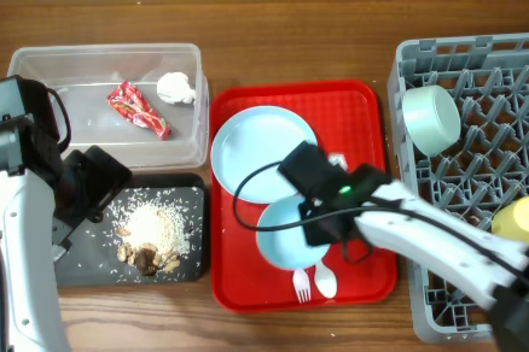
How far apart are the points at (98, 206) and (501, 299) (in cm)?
47.5
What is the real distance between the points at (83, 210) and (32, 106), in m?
0.132
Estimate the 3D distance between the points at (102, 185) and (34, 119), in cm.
13.3
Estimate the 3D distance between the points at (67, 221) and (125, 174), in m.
0.088
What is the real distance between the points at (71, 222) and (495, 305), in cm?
48.6
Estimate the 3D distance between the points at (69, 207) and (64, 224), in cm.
4.7
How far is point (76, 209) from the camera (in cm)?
62.3
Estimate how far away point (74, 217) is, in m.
0.640
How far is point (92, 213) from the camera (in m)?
0.658
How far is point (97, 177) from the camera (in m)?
0.658
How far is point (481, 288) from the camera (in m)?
0.465
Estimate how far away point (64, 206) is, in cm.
59.7
